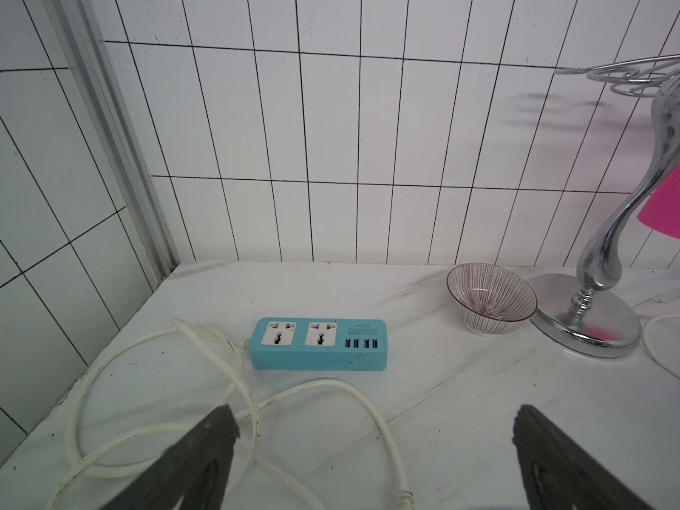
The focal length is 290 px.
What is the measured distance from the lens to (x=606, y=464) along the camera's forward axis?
0.794 ft

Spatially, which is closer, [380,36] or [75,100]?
[380,36]

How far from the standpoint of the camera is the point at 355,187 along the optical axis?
0.445m

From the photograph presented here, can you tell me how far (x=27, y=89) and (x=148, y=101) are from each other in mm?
106

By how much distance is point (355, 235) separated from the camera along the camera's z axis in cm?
48.6

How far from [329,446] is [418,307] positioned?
0.213 metres

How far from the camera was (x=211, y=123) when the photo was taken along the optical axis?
16.30 inches

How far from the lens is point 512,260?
49.4 cm

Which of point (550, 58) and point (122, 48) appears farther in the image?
point (122, 48)

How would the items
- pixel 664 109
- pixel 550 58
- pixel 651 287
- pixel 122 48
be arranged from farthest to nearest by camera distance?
1. pixel 651 287
2. pixel 122 48
3. pixel 550 58
4. pixel 664 109

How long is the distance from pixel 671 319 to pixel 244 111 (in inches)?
26.67

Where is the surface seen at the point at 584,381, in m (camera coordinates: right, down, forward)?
(0.287, 0.140, 0.310)

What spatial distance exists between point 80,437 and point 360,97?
0.451 metres

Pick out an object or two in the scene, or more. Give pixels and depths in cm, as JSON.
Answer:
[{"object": "teal strip", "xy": [319, 342], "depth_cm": 32.9}]

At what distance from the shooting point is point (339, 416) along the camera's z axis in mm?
288

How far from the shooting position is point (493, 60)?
351mm

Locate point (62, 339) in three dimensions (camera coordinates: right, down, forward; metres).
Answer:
(-0.325, 0.094, 0.372)

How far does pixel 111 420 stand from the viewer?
0.294 m
